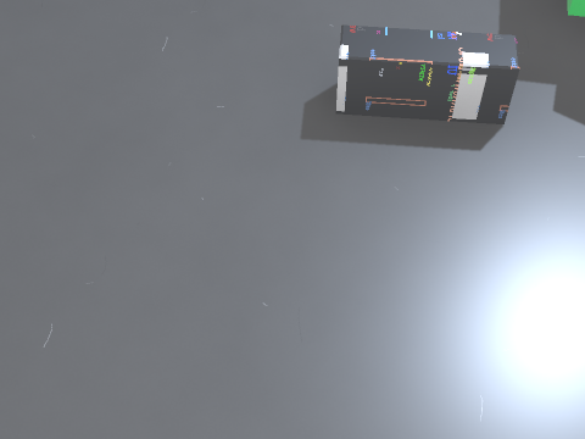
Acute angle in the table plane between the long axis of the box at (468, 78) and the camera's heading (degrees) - 85 deg
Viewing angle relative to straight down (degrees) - 36 deg
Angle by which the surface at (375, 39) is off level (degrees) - 0 deg
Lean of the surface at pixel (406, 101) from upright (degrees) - 0 deg
